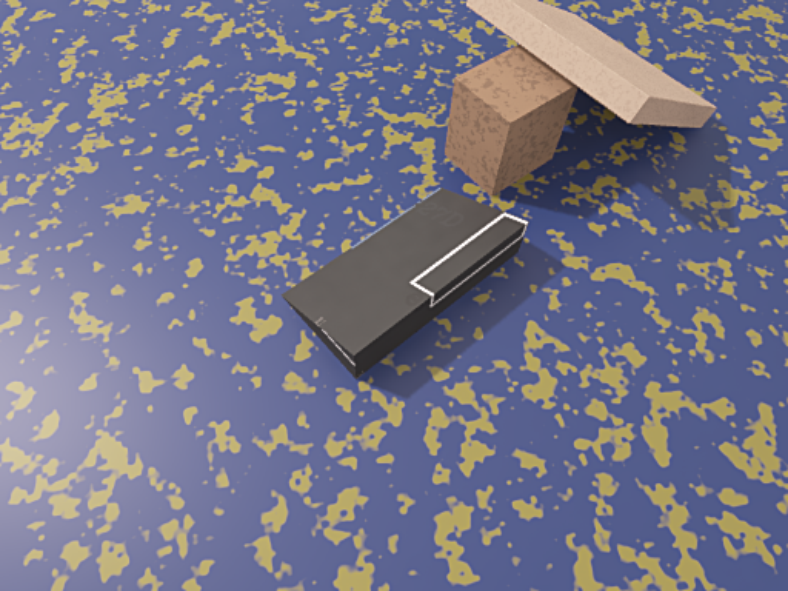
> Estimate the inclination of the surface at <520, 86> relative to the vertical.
90 degrees.
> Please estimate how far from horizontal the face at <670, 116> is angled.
90 degrees.
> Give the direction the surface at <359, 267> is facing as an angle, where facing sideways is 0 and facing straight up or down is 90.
66 degrees.
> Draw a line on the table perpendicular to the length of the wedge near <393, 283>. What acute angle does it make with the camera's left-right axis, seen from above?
47 degrees.
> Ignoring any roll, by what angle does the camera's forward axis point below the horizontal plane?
59 degrees.
